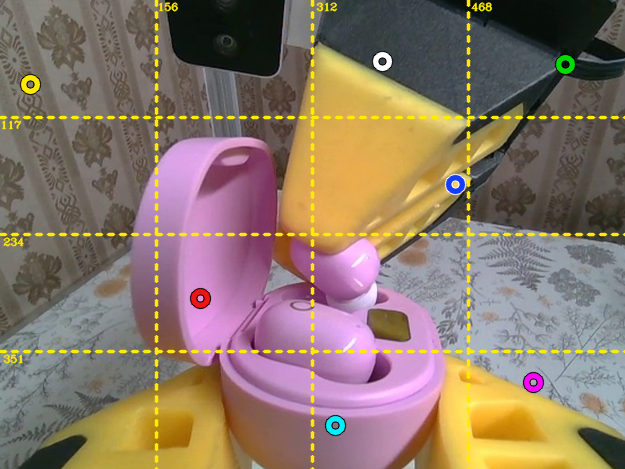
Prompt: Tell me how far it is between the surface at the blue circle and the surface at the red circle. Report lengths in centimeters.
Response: The estimated distance from the surface at the red circle to the surface at the blue circle is 8.1 cm.

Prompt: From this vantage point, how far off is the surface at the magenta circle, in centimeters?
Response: The range from the camera to the surface at the magenta circle is 42.8 cm.

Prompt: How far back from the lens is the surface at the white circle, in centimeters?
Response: The picture puts the surface at the white circle at a depth of 8.8 cm.

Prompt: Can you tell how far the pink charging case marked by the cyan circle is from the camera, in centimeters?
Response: From the look of it, the pink charging case marked by the cyan circle is 6.1 cm from the camera.

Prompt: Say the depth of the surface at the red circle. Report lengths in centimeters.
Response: The surface at the red circle appears at a camera distance of 8.4 cm.

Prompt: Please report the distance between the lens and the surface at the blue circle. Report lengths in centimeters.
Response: From the look of it, the surface at the blue circle is 12.8 cm from the camera.

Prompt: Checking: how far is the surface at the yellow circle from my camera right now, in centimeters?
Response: Relative to the camera, the surface at the yellow circle sits at a depth of 52.4 cm.

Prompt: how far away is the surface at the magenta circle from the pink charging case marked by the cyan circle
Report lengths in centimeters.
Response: distance from the pink charging case marked by the cyan circle to the surface at the magenta circle is roughly 44.1 cm

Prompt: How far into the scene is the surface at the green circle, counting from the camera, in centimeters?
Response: From the viewpoint of this photo, the surface at the green circle is 11.3 cm away.

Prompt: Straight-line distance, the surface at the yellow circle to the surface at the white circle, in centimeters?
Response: The distance separating the surface at the yellow circle and the surface at the white circle is roughly 57.8 cm.

